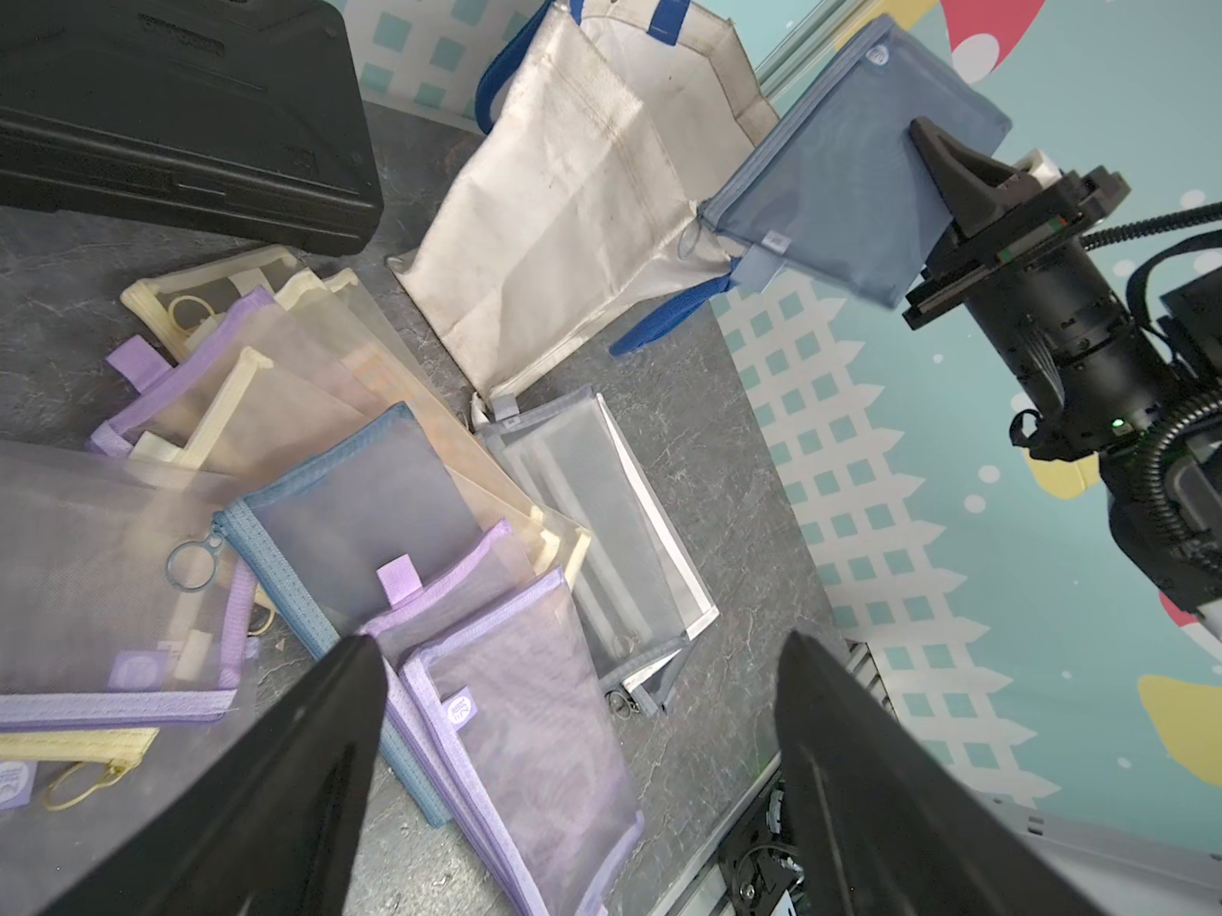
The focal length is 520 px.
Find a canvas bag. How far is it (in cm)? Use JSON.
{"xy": [637, 113], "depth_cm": 30.9}
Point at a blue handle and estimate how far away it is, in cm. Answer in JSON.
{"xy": [689, 299], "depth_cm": 37.7}
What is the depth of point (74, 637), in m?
0.259
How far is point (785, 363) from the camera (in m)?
0.765
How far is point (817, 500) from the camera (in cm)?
75.6
